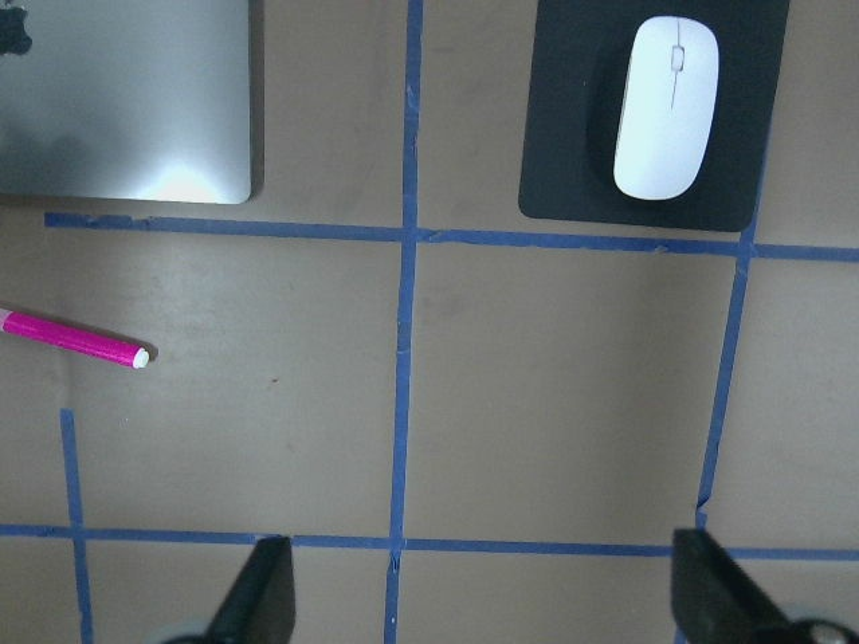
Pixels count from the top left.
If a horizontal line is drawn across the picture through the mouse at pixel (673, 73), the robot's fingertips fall below it.
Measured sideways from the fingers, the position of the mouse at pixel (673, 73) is 139 millimetres right.
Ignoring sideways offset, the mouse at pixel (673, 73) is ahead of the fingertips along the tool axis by 249 millimetres.
